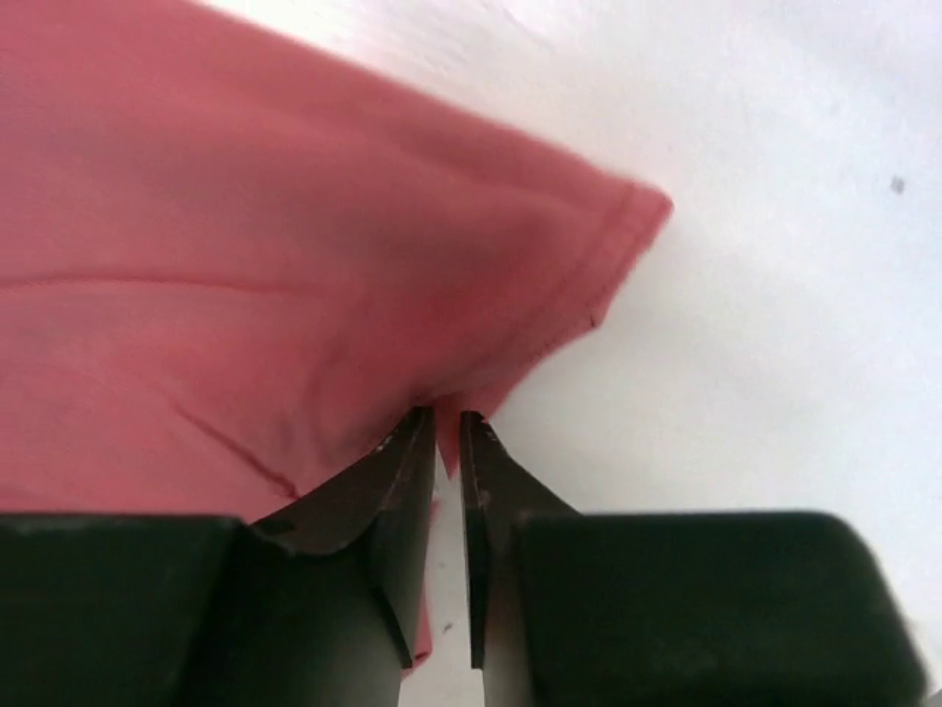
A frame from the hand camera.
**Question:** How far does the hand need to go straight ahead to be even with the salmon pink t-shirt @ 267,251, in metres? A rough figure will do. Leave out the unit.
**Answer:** 0.02

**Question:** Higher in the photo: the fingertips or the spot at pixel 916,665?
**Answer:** the fingertips

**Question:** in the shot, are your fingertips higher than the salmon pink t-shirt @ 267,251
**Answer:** no

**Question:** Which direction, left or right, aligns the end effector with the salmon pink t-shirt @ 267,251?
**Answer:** left

